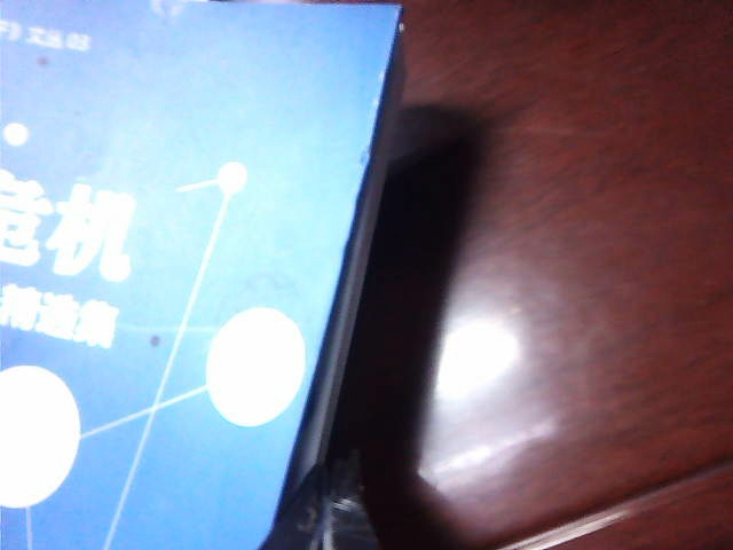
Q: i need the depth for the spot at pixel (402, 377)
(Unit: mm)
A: 158 millimetres
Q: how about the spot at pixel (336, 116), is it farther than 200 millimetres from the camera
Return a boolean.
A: False
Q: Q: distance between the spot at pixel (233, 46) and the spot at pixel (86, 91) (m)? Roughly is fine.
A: 0.03 metres
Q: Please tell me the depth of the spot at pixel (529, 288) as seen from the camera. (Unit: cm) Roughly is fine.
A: 15 centimetres
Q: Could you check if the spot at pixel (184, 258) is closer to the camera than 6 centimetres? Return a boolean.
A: False
